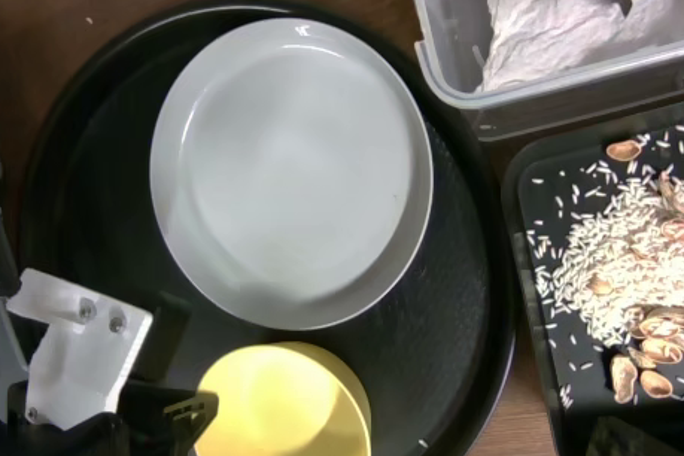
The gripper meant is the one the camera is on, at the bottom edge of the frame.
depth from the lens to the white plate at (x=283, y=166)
31.6 cm

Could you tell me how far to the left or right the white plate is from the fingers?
4.8 cm to the left

